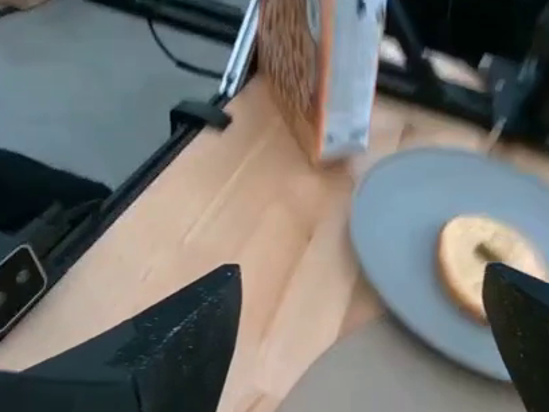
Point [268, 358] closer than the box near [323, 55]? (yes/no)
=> yes
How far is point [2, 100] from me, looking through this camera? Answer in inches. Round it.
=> About 73in.
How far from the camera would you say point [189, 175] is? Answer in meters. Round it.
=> Point [189, 175] sits about 0.41m away.
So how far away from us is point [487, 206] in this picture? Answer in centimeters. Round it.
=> It's roughly 42cm from the lens.
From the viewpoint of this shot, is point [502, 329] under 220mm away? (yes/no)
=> yes
